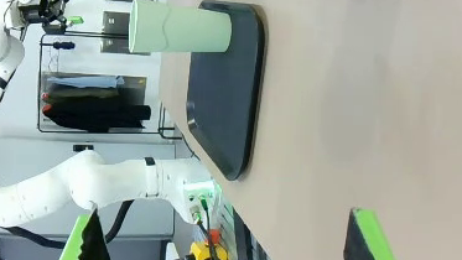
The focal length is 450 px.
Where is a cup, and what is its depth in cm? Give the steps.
Position in the image: (160, 26)
Edges: (180, 6), (180, 51)
Size in the image = 51 - 6 = 45 px
Actual size ≈ 7.1 cm
Distance = focal length * actual size / size in the image = 450 * 7.1 / 45 = 71.0 cm
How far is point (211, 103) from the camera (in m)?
0.80
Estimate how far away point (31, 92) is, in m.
4.25
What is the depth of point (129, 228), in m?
4.78
